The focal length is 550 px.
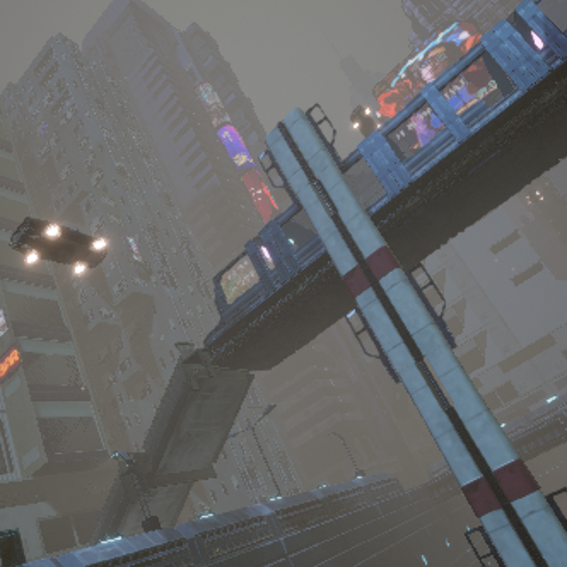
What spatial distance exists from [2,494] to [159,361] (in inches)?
849

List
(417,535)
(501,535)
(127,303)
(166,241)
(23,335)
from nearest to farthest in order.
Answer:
1. (501,535)
2. (417,535)
3. (23,335)
4. (127,303)
5. (166,241)

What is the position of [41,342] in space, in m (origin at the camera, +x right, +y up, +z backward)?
(-20.47, -5.17, -45.94)

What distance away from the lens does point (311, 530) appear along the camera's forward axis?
29241 mm

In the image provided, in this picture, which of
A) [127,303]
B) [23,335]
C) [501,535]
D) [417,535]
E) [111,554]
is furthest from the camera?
[127,303]

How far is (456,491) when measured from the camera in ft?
142

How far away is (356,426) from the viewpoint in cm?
7812

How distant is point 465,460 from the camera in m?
18.1

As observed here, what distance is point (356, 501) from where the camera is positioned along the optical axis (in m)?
35.7

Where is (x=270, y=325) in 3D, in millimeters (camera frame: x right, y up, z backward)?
(-599, -2060, -25479)

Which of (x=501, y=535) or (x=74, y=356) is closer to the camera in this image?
(x=501, y=535)

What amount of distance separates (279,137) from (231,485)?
36.1m

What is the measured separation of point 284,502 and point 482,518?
597 inches

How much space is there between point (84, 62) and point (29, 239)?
2639 inches

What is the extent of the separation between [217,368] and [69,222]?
151 ft

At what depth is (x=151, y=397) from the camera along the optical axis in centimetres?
6003

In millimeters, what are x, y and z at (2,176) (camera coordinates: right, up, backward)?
(-27891, 10320, -55339)

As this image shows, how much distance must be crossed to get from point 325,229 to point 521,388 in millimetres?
67030

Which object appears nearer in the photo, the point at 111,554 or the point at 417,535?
the point at 111,554

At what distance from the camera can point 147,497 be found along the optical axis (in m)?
29.5

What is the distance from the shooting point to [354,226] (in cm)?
2222

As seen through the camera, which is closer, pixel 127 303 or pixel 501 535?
pixel 501 535

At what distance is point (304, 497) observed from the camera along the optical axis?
3201 centimetres
